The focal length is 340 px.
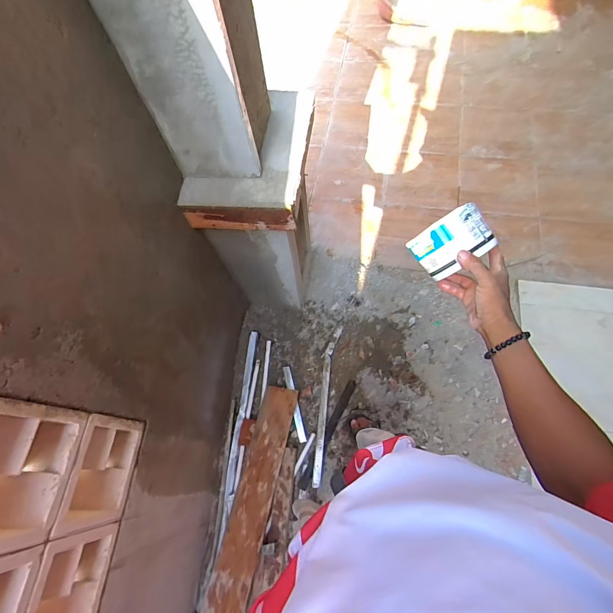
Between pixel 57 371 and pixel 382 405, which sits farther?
pixel 382 405

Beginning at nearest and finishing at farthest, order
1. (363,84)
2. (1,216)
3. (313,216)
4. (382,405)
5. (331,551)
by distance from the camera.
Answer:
(331,551) < (1,216) < (382,405) < (313,216) < (363,84)

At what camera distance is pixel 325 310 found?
150.0 centimetres

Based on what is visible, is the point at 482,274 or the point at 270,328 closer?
the point at 482,274

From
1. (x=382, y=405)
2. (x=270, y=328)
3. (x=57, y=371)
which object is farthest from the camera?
(x=270, y=328)

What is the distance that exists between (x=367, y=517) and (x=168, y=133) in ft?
2.750

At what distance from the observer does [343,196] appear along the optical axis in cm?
175.8

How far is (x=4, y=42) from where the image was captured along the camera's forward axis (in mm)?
433

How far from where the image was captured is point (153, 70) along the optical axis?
654 mm

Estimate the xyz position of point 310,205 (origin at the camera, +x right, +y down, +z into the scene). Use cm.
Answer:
(1.9, -50.4, 171.6)

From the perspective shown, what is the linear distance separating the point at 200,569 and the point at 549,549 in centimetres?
126.6

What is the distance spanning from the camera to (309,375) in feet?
4.377

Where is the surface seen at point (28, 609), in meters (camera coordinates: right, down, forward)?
(-0.412, 0.450, 0.507)

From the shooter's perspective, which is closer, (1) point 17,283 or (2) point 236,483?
(1) point 17,283

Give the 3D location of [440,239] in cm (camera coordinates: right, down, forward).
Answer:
(19.8, -9.8, 50.3)

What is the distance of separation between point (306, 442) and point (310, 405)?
0.132m

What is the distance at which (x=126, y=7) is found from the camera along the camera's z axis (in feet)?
1.834

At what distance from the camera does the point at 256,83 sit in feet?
2.684

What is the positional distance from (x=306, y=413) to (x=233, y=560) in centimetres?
50.3

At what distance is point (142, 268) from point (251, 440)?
76.6cm

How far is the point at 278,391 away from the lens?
50.32 inches

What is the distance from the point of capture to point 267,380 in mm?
1339

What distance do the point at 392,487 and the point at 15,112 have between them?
66.1cm
